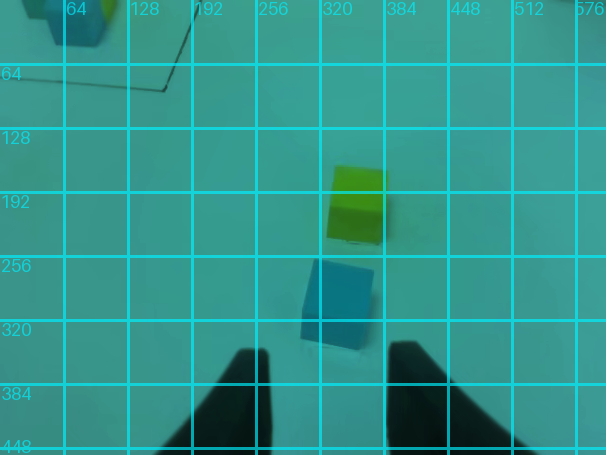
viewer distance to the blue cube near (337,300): 37 cm.
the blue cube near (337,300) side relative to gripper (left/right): Right.
